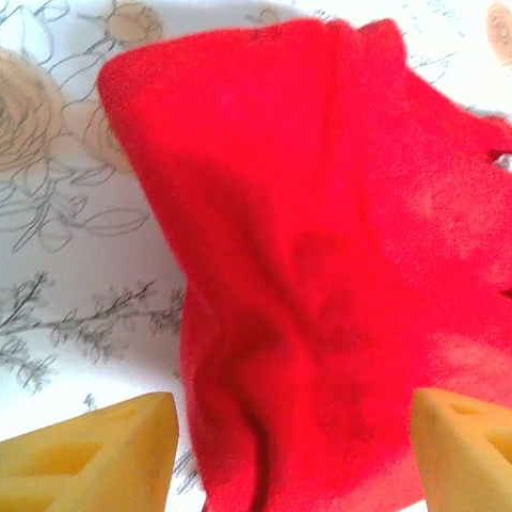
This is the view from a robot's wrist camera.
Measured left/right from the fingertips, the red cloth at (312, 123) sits 0.2in right.
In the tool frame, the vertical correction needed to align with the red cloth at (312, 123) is 2.1in up.
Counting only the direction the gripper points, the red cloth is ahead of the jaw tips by 2.2in.
